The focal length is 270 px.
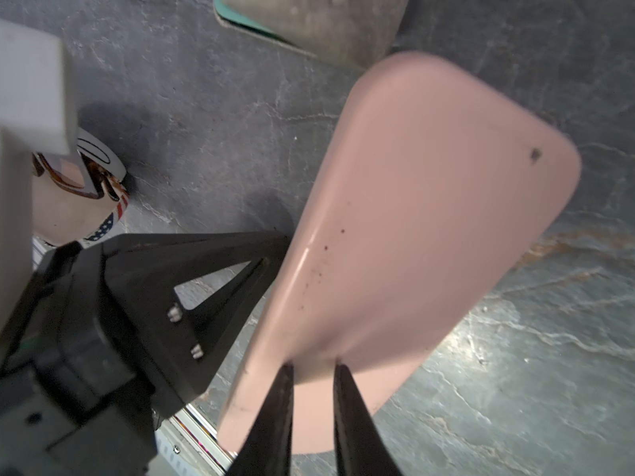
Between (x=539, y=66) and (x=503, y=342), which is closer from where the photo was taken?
(x=539, y=66)

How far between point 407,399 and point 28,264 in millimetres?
176

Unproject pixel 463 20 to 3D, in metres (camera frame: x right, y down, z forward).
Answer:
(0.051, -0.071, 0.093)

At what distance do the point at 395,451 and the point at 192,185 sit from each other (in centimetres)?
19.7

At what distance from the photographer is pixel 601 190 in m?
0.09

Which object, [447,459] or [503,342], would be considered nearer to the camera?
[503,342]

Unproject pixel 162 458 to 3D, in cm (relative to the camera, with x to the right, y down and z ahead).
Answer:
(-18.9, 25.1, 32.5)

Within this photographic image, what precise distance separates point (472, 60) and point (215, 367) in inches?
6.12

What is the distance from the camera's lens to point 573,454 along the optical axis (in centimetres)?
11.9

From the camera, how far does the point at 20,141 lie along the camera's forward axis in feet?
0.22

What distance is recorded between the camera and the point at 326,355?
9.5 centimetres

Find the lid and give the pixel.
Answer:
(423,206)

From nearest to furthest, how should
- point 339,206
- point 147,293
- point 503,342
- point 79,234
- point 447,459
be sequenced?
point 339,206 → point 147,293 → point 503,342 → point 447,459 → point 79,234

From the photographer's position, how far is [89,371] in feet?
0.24

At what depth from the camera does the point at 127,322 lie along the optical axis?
93 mm

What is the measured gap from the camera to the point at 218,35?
0.436ft

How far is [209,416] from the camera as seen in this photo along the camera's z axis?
24.9 centimetres

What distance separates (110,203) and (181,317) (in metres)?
0.13
